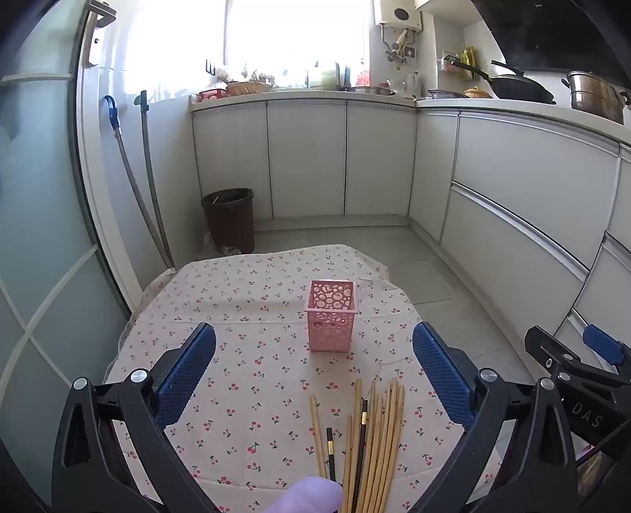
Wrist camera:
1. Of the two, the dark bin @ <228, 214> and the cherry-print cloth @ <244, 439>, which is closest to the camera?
the cherry-print cloth
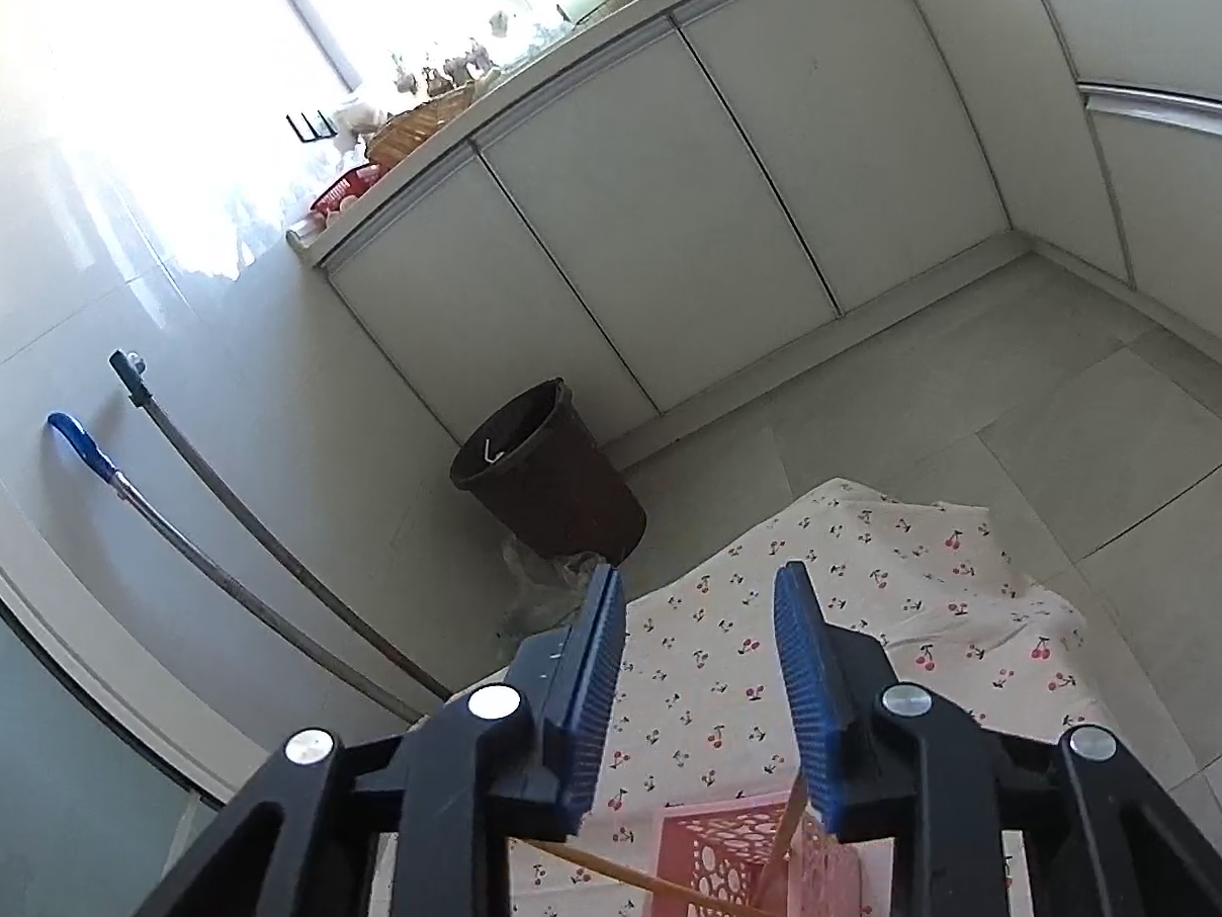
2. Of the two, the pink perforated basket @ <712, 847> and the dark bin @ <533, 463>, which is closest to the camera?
the pink perforated basket
